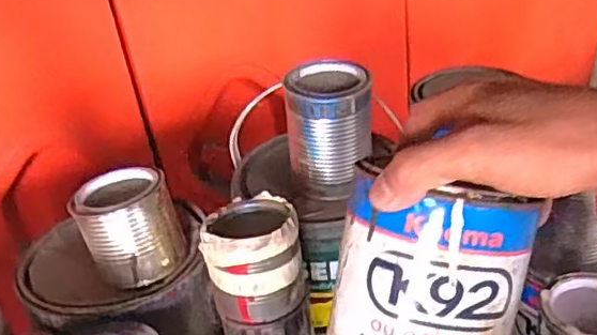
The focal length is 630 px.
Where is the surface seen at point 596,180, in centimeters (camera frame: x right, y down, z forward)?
(12.8, 0.6, 27.0)

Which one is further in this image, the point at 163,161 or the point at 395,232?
the point at 163,161

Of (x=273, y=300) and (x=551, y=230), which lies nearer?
(x=273, y=300)

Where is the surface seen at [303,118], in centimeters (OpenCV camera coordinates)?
(0.4, -4.0, 52.2)

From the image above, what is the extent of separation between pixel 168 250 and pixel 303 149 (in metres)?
0.14

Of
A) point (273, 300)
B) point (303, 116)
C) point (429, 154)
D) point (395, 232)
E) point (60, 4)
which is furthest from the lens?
point (60, 4)

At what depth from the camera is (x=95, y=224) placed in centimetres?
48.3

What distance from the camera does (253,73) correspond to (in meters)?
1.01

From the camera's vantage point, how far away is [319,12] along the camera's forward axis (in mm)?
1024

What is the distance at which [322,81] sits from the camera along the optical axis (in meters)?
0.54

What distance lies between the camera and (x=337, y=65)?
545 millimetres

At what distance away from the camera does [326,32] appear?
1043 millimetres

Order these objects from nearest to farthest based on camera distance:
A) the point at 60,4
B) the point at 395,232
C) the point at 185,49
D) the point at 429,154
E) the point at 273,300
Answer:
the point at 429,154 → the point at 395,232 → the point at 273,300 → the point at 60,4 → the point at 185,49

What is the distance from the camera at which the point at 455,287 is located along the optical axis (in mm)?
310

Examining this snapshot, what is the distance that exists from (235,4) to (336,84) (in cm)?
46.9

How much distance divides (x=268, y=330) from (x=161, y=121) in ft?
1.84

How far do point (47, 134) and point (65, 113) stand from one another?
0.04m

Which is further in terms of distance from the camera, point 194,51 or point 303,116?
point 194,51

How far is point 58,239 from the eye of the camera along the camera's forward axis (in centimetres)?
55.8

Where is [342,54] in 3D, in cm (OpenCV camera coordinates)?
(7.4, -18.9, 107.0)

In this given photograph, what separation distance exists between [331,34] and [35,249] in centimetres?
64.5

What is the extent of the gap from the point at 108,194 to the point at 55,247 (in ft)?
0.30

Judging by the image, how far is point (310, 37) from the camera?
40.60 inches
